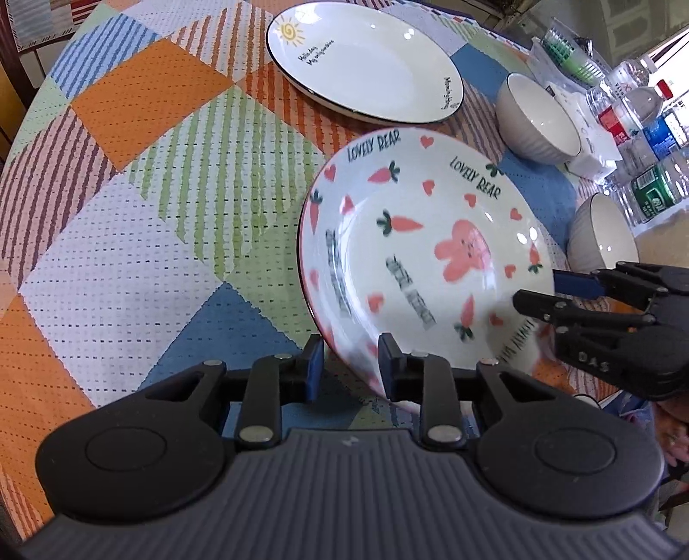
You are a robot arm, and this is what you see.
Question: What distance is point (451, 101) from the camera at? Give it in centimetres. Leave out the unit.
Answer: 27.2

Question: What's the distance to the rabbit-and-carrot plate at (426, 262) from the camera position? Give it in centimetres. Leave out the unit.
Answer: 20.5

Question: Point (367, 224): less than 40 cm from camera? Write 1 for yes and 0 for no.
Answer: 1

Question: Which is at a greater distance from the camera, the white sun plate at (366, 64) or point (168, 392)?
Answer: white sun plate at (366, 64)

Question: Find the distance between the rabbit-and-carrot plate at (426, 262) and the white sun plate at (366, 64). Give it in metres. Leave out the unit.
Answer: 0.221

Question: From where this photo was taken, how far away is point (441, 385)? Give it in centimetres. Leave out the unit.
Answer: 8.2

